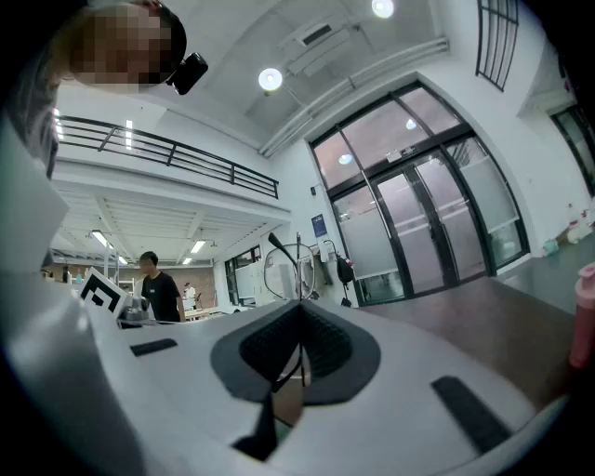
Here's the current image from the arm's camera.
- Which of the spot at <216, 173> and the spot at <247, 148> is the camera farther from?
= spot at <247, 148>
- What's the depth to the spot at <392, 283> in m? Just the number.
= 2.21
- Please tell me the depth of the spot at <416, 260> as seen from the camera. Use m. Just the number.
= 1.95
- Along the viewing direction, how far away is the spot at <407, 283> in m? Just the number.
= 1.99
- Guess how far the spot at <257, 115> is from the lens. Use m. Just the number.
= 3.31
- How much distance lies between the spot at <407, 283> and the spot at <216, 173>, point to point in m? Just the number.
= 4.22
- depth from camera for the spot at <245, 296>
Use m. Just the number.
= 5.45
